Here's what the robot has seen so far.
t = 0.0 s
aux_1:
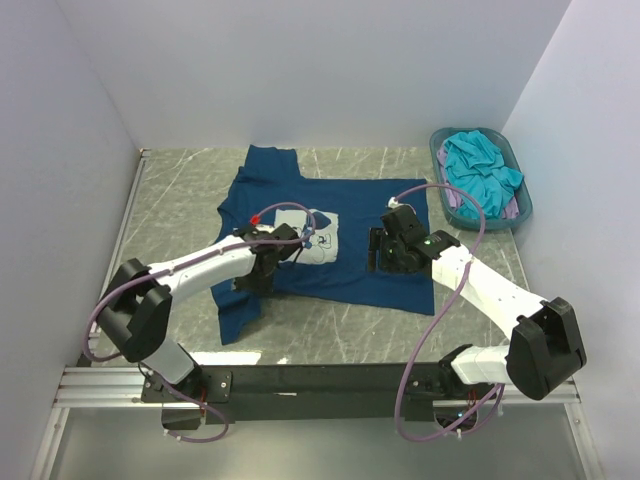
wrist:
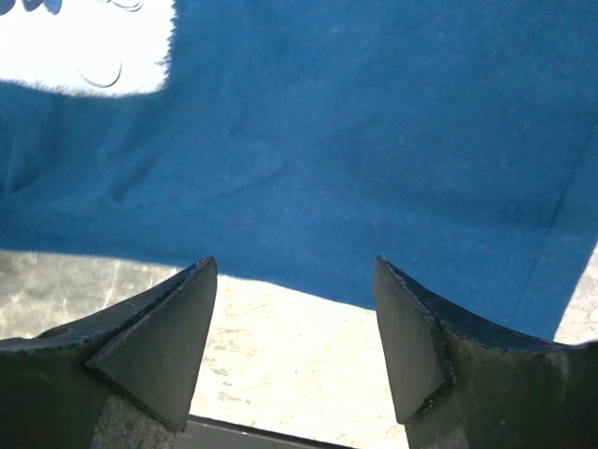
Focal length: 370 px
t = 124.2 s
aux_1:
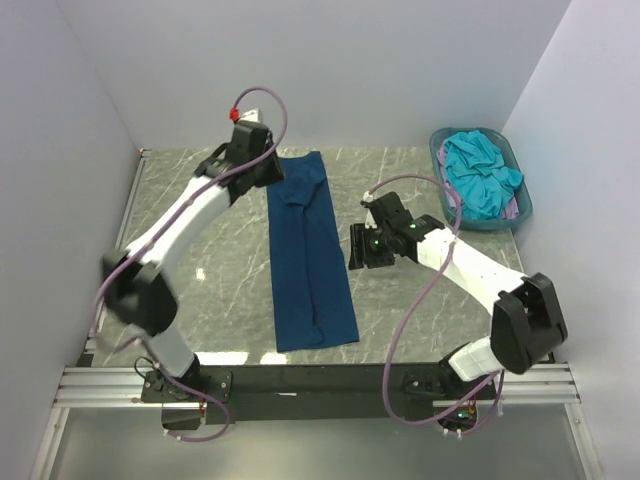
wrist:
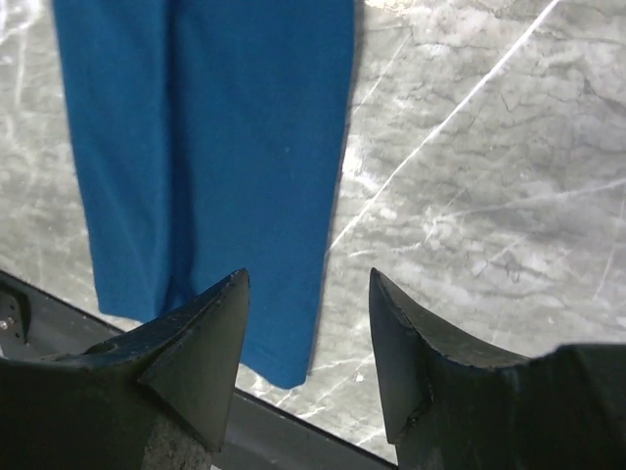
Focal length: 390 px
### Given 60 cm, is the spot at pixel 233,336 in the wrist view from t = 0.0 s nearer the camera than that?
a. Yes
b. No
a

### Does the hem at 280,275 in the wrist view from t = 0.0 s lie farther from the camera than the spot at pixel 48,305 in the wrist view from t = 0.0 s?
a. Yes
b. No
b

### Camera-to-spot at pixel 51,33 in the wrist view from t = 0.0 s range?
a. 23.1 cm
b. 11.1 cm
a

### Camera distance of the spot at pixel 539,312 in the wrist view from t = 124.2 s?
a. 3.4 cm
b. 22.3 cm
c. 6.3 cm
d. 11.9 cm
b

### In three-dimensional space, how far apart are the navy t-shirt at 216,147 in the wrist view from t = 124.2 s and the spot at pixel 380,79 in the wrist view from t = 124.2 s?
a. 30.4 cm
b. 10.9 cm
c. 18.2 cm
b

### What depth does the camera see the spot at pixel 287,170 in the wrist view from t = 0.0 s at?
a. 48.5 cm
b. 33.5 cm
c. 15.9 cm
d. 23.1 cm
d

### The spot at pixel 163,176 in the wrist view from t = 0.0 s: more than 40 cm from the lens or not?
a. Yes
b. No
b

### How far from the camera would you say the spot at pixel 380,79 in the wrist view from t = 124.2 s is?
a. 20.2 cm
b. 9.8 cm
a

